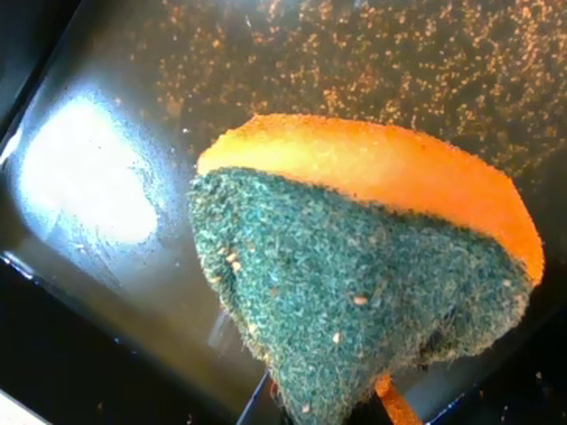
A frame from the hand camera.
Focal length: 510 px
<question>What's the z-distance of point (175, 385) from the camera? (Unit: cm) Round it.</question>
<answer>19 centimetres or so.</answer>
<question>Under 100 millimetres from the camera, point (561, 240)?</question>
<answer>Nope.</answer>
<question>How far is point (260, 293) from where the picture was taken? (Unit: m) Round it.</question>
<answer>Point (260, 293) sits about 0.07 metres away.</answer>
